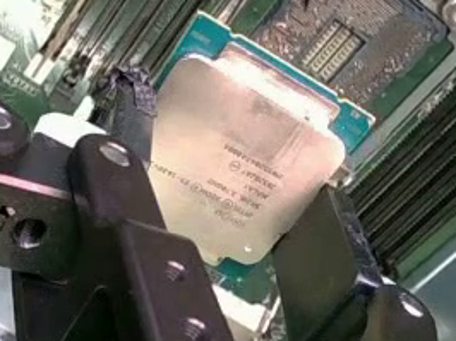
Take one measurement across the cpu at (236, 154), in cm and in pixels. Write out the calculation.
Real span: about 4.1 cm
Edges: (158, 105), (309, 200)
Apparent span = sqrt((309 - 158)^2 + (200 - 105)^2) = 178 px
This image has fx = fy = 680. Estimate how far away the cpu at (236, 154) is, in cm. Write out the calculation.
Depth = focal length * real span / apparent span = 680 * 4.1 / 178 = 15.7 cm
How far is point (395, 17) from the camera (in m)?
0.223
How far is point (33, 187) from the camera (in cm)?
10.5
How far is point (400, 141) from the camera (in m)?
0.248
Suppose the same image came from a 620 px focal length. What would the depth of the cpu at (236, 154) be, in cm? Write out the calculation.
Depth = focal length * real span / apparent span = 620 * 4.1 / 178 = 14.3 cm
